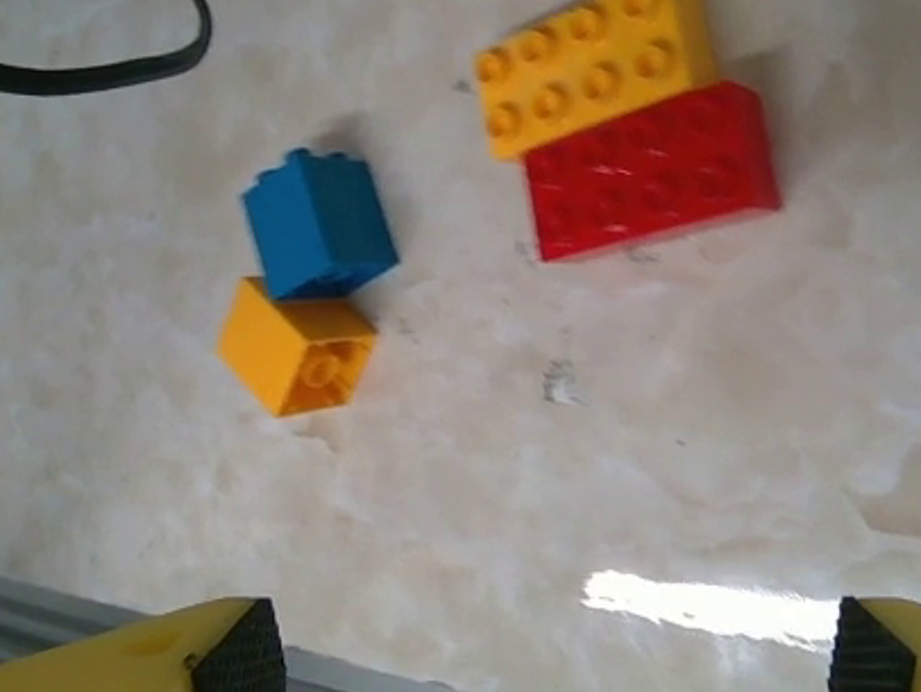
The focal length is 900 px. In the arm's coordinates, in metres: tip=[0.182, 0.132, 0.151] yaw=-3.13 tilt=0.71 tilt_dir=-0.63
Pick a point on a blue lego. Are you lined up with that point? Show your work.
Blue lego: pixel (314, 209)
Going straight down, the gripper lands at: (901, 426)
Gap right in the picture ≈ -0.168 m
Gap up in the picture ≈ 0.057 m
Picture right, in the arm's axes = (cos(yaw), sin(yaw)) = (cos(-3.13), sin(-3.13)) = (-1.000, -0.012)
Picture up, in the arm's axes = (-sin(yaw), cos(yaw)) = (0.012, -1.000)
Move = gap right * picture right + gap up * picture up = -0.168 * (-1.000, -0.012) + 0.057 * (0.012, -1.000) = (0.169, -0.055) m
New position = tip + move = (0.182, 0.132) + (0.169, -0.055) = (0.351, 0.077) m
Distance to move = sqrt(0.169^2 + (-0.055)^2) = 0.178 m
Lined up (within 0.02 m)? 0.178 >= 0.02, so no
